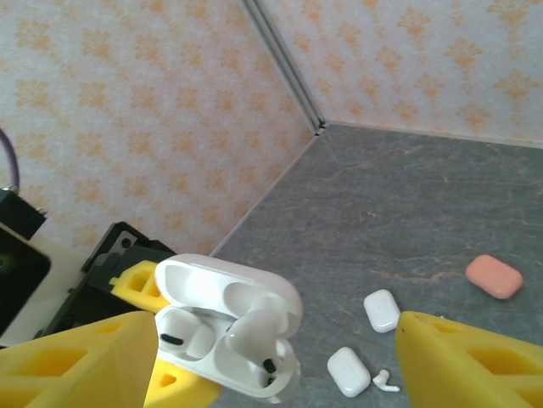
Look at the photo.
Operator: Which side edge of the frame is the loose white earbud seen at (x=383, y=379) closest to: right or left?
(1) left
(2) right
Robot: (2)
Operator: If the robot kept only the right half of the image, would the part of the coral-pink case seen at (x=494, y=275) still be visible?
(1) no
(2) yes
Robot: (2)
